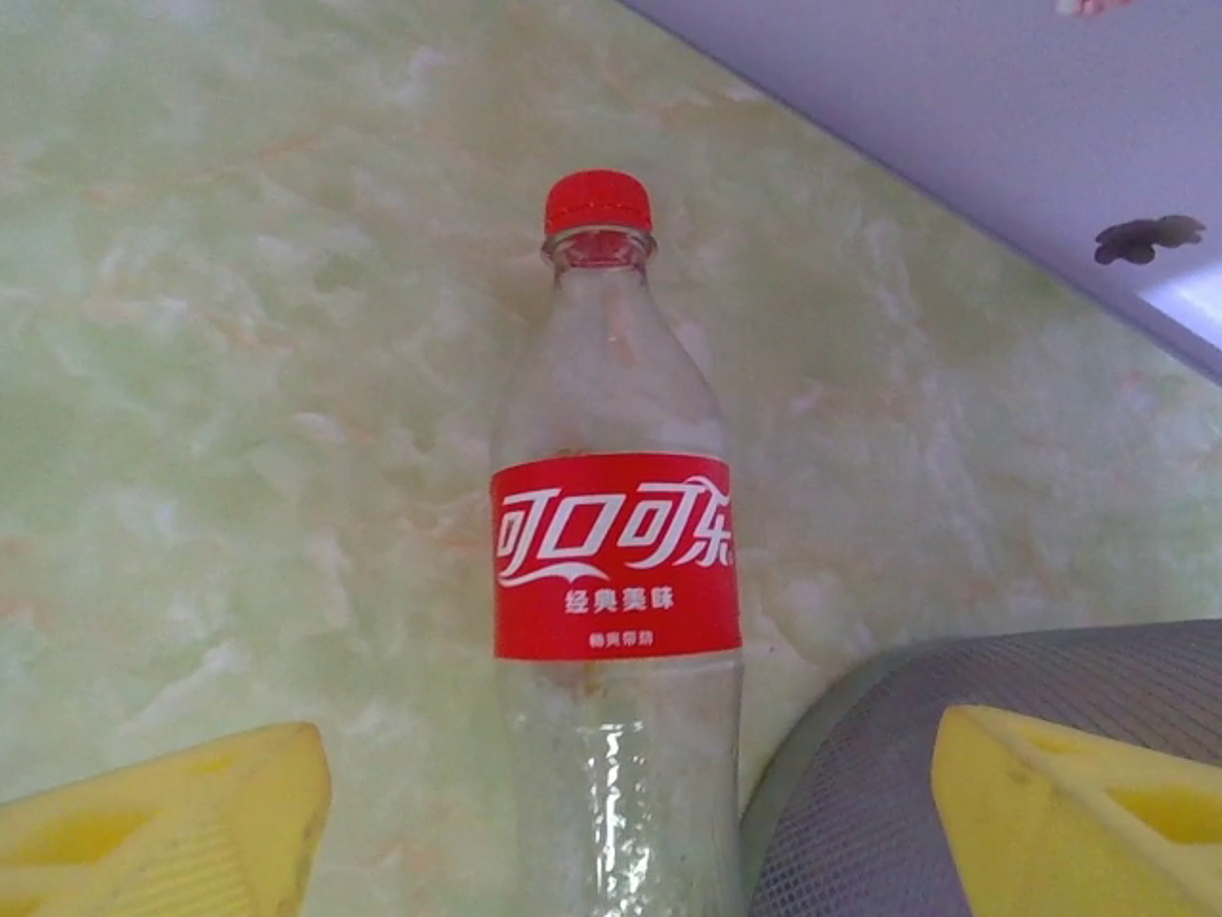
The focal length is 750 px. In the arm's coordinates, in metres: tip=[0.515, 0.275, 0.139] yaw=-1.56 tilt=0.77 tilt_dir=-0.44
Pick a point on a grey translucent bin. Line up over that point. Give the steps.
Grey translucent bin: pixel (869, 784)
Spot straight below the gripper: (458, 697)
Offset right in the image: about 0.100 m
Offset up in the image: about -0.024 m
Image right, in the arm's axes = (cos(yaw), sin(yaw)) = (cos(-1.56), sin(-1.56)) = (0.011, -1.000)
Image up, in the arm's axes = (-sin(yaw), cos(yaw)) = (1.000, 0.011)
Move = offset right * image right + offset up * image up = 0.100 * (0.011, -1.000) + (-0.024) * (1.000, 0.011) = (-0.023, -0.100) m
Target = tip + move = (0.515, 0.275) + (-0.023, -0.100) = (0.492, 0.175) m
Distance to move = sqrt((-0.023)^2 + (-0.100)^2) = 0.103 m
Lined up already (within 0.02 m)? 0.103 >= 0.02, so no
